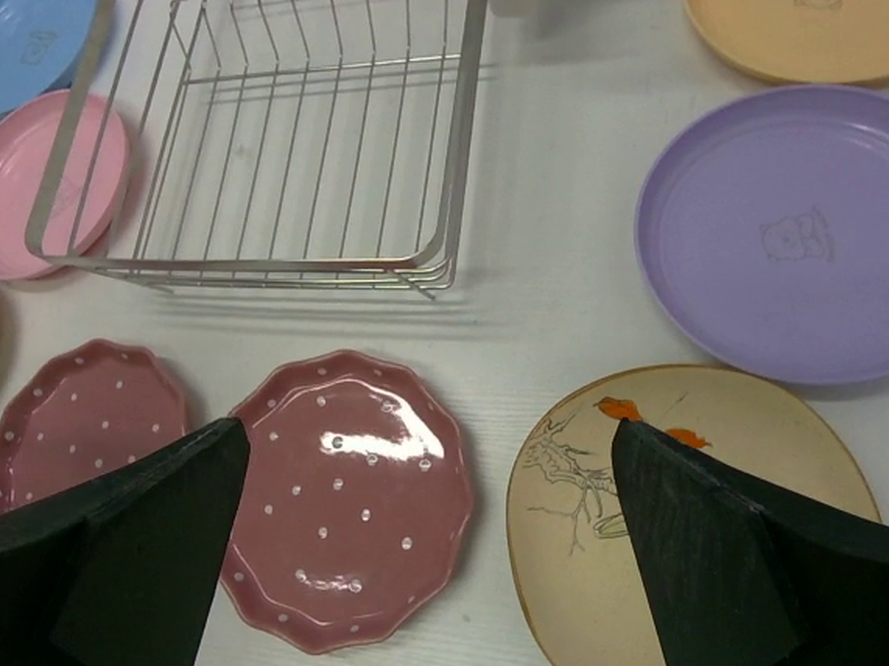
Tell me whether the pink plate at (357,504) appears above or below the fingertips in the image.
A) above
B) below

B

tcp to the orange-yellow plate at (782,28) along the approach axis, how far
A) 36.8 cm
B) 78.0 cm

A

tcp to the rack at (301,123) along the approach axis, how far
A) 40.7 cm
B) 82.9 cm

A

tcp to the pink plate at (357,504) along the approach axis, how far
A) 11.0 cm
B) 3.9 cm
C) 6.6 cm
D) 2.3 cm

A

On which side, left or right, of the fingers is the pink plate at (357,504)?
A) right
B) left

B

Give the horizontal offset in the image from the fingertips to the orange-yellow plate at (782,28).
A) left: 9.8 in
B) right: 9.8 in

B

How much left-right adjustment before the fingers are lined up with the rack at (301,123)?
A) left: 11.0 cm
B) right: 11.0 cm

A

